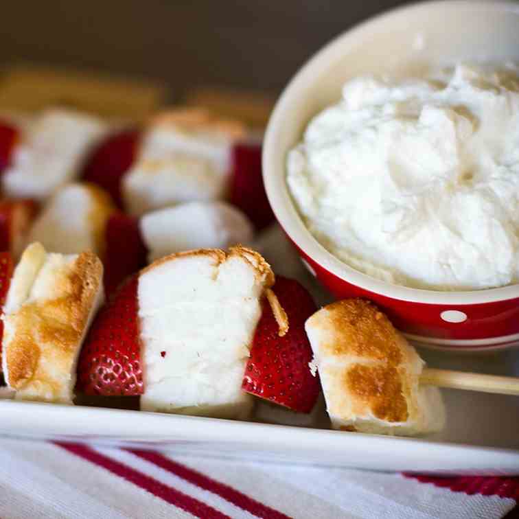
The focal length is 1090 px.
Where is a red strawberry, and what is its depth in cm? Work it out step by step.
Position in the image: (284, 353)
Edges: (281, 405), (287, 279)
Apparent size = sqrt((287 - 281)^2 + (405 - 279)^2) = 126 px
True size: about 3.1 cm
Distance = focal length * true size / apparent size = 1090 * 3.1 / 126 = 26.8 cm
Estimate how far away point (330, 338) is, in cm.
26.0
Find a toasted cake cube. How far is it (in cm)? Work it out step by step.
Position in the image: (200, 329)
Edges: (185, 413), (215, 250)
Apparent size = sqrt((215 - 185)^2 + (413 - 250)^2) = 166 px
True size: about 4.1 cm
Distance = focal length * true size / apparent size = 1090 * 4.1 / 166 = 26.9 cm
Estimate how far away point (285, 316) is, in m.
0.265
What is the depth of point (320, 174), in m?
0.282
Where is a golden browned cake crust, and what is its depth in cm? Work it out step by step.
Position in the image: (52, 331)
Edges: (25, 390), (89, 252)
Apparent size = sqrt((89 - 25)^2 + (390 - 252)^2) = 152 px
True size: about 3.7 cm
Distance = focal length * true size / apparent size = 1090 * 3.7 / 152 = 26.5 cm
